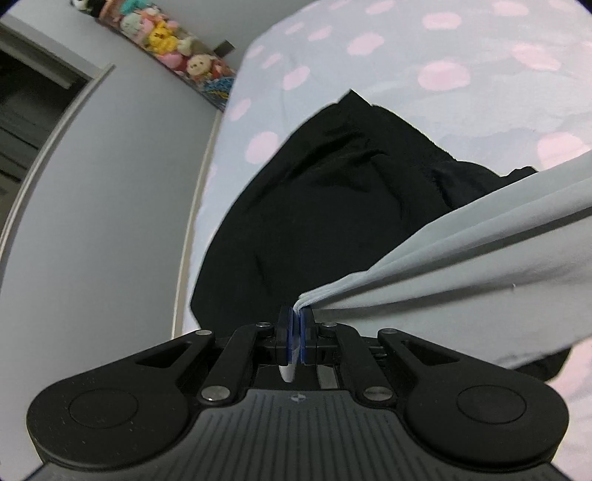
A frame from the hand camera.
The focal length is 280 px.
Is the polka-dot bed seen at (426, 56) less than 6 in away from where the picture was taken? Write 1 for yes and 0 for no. 0
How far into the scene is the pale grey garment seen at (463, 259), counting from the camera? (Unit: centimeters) 17.6 cm
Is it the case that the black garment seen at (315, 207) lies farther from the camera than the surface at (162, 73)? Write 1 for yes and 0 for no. 0
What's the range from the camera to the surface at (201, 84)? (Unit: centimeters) 135.0 cm
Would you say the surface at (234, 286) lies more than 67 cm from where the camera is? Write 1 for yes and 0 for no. 0
